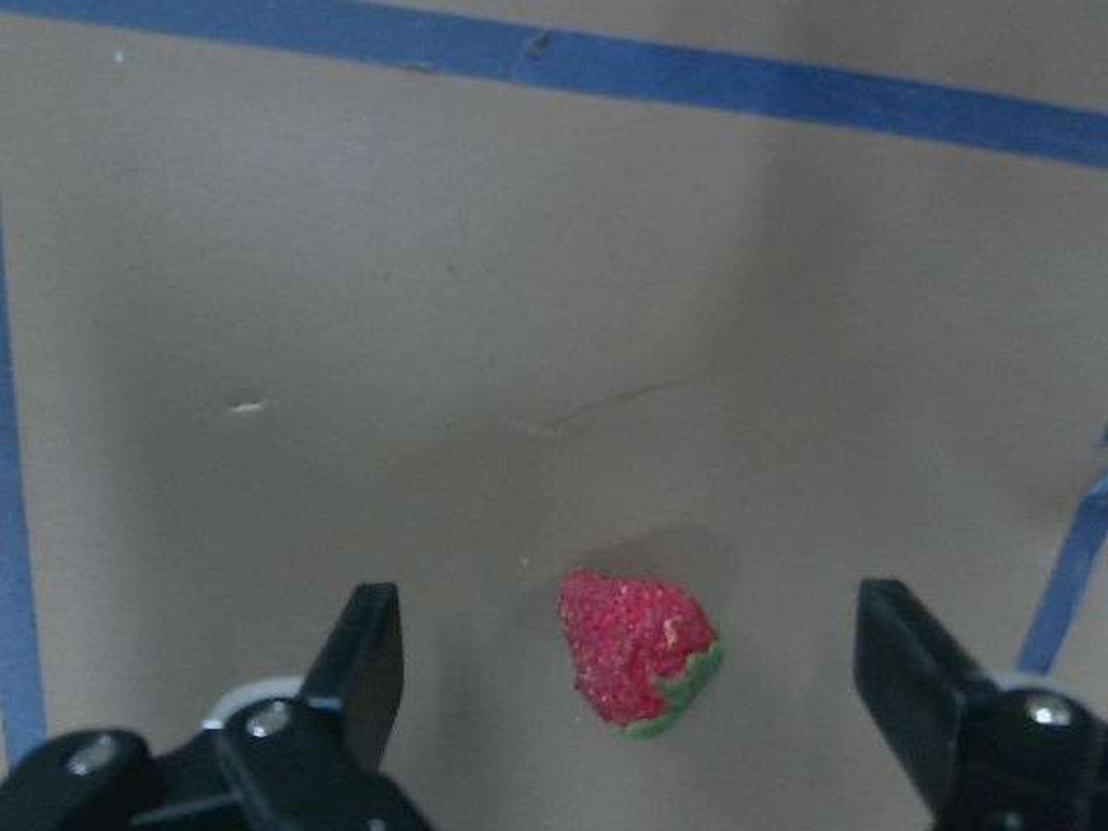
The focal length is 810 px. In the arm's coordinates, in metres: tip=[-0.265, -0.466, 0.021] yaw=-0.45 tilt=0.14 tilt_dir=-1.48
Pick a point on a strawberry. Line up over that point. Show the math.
Strawberry: at (644, 641)
Spot straight below the gripper: (621, 588)
Gap right in the picture ≈ 0.004 m
Gap up in the picture ≈ -0.006 m
Picture right, in the arm's axes = (cos(yaw), sin(yaw)) = (cos(-0.45), sin(-0.45)) = (0.900, -0.435)
Picture up, in the arm's axes = (-sin(yaw), cos(yaw)) = (0.435, 0.900)
Move = gap right · picture right + gap up · picture up = 0.004 · (0.900, -0.435) + (-0.006) · (0.435, 0.900) = (0.001, -0.007) m
New position = tip + move = (-0.265, -0.466) + (0.001, -0.007) = (-0.264, -0.473) m
Length of the move = √(0.001² + (-0.007)²) = 0.007 m
Lined up before the move (within 0.02 m)? 0.007 < 0.02, so yes
